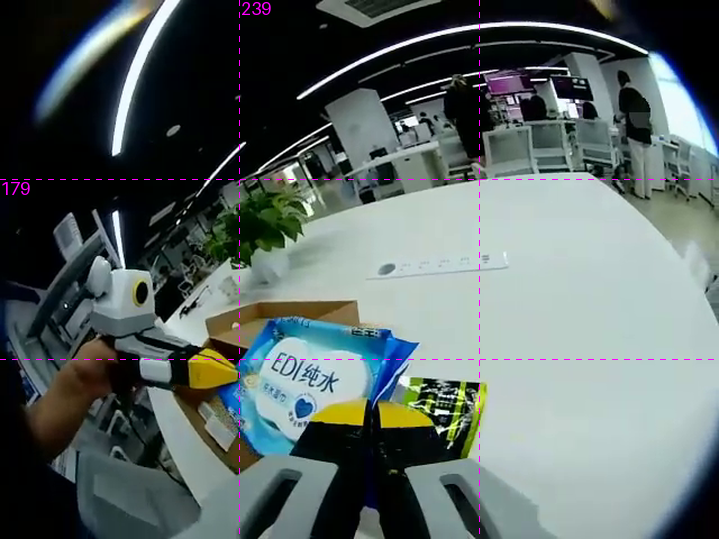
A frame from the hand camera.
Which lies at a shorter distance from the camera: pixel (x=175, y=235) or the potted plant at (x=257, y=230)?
potted plant at (x=257, y=230)
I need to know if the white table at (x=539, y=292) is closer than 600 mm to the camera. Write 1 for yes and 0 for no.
1
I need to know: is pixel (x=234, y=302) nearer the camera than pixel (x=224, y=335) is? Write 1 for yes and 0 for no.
0
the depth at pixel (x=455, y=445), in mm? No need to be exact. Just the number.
189
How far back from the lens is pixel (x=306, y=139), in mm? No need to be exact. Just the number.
5114
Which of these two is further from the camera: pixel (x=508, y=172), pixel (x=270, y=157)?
pixel (x=270, y=157)
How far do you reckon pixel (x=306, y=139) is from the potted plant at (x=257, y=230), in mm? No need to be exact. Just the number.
5933
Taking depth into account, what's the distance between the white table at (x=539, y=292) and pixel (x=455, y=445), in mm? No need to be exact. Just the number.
249
